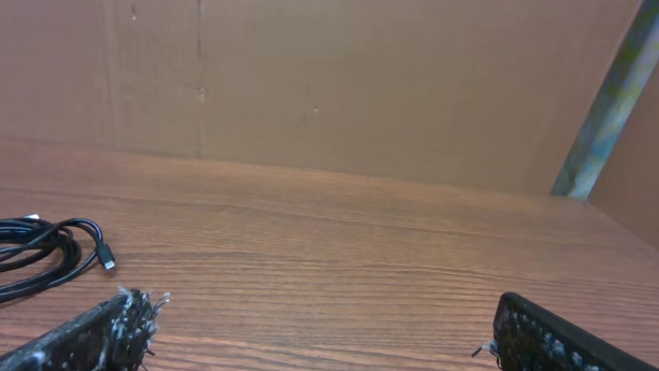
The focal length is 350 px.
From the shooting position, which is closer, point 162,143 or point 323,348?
point 323,348

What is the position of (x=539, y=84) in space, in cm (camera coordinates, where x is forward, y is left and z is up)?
(58.5, -35.4, 17.1)

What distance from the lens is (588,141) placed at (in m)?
0.635

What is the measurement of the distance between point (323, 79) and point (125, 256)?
0.383m

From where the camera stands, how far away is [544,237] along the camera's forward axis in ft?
1.725

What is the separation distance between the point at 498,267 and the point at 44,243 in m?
0.514

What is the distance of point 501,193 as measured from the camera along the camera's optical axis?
2.150 ft

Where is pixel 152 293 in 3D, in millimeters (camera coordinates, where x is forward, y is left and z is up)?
(330, 169, -102)

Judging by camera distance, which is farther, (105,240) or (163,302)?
(105,240)

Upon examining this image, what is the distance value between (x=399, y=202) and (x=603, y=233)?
0.335 meters

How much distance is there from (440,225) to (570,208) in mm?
302

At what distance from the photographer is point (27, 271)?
33.2 cm

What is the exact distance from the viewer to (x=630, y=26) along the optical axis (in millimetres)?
552

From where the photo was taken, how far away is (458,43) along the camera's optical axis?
21.79 inches

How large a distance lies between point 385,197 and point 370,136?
11.7cm

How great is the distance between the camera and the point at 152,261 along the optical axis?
367 mm

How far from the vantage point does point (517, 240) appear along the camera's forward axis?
50.9cm

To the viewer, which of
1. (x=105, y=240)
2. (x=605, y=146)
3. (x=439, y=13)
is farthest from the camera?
(x=605, y=146)

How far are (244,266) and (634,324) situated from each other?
0.430 meters

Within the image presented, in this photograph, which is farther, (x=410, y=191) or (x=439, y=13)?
(x=410, y=191)

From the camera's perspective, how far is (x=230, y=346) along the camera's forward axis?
0.953 ft

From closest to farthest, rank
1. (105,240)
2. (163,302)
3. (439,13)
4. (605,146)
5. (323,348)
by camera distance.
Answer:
(323,348), (163,302), (105,240), (439,13), (605,146)

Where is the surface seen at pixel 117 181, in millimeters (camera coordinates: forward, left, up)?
(508, 312, 6)
